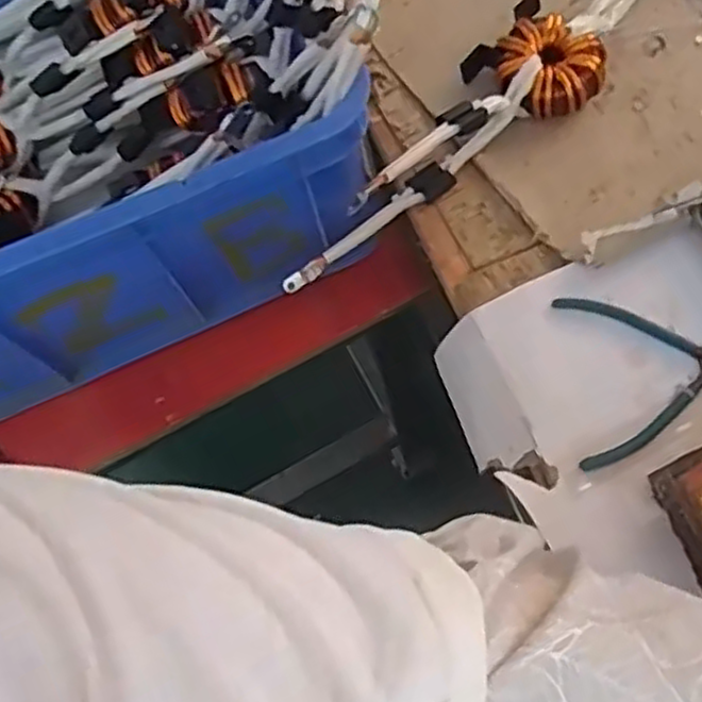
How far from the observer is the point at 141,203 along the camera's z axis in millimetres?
529

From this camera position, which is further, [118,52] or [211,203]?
[118,52]

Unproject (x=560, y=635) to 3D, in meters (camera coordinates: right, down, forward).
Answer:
(0.066, 0.088, 0.248)

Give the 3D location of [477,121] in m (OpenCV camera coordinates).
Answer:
(0.104, -0.189, 0.630)

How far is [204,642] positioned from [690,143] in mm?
601

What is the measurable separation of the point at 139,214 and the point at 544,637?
1.264 feet

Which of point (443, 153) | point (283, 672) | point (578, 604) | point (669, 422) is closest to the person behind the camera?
point (283, 672)

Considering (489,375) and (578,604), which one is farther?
(489,375)

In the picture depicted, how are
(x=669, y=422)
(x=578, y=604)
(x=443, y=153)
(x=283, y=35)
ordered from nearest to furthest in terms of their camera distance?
(x=578, y=604)
(x=669, y=422)
(x=283, y=35)
(x=443, y=153)

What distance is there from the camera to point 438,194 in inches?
26.23

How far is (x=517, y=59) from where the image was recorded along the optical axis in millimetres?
656

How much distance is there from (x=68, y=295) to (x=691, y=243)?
470 mm

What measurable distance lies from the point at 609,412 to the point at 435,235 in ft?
0.69

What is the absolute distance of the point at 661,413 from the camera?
544 millimetres

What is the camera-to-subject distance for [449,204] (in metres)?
0.67

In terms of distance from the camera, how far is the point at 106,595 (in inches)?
7.81

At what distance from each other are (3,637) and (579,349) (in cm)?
46.8

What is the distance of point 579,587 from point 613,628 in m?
0.02

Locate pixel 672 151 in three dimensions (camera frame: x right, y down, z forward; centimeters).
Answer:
(27.7, -17.2, 64.5)

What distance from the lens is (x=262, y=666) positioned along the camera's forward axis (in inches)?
8.45

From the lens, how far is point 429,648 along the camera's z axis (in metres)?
0.23

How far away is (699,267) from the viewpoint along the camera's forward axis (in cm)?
57.0
